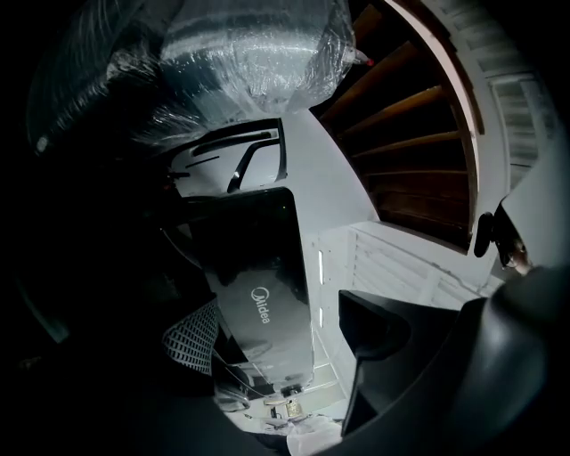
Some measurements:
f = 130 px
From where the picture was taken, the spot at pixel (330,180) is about 5 feet away.
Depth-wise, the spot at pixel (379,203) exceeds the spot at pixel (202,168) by 3 feet.
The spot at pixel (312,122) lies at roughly 4 feet from the camera.
